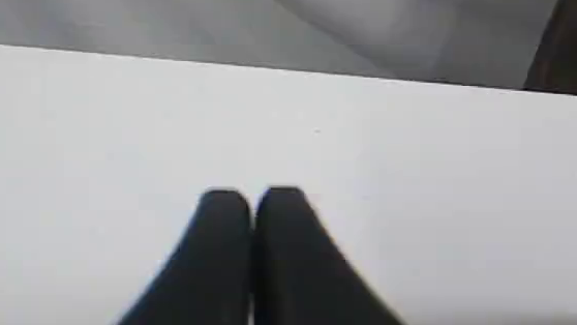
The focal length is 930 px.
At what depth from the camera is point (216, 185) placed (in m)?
0.563

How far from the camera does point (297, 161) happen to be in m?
0.596

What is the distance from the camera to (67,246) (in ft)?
1.637

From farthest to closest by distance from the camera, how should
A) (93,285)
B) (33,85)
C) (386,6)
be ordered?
(386,6), (33,85), (93,285)

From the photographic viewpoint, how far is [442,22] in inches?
43.69

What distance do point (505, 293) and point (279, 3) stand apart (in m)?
0.668

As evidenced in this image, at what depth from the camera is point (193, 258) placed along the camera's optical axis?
0.097 m

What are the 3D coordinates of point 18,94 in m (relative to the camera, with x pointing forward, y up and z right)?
(0.646, 0.047, -0.190)

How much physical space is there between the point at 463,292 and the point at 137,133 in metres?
0.237

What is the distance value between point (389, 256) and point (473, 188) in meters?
0.097

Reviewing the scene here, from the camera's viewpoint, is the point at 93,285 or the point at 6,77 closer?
the point at 93,285

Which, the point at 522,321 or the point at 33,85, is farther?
the point at 33,85

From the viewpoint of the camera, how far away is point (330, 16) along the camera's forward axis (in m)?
1.109

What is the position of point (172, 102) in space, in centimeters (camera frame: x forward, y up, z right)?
(65.6, 4.1, -8.2)

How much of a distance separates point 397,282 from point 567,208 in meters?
0.139

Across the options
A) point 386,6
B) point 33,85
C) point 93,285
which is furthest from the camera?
point 386,6

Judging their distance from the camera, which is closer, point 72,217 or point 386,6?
point 72,217

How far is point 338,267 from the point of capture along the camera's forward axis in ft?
0.320

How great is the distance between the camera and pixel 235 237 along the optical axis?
0.334ft

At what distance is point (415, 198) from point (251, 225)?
18.56 inches

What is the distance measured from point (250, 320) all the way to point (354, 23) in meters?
1.035

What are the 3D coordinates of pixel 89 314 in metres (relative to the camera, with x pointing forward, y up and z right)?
(0.454, -0.071, -0.095)

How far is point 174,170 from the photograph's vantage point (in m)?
0.574
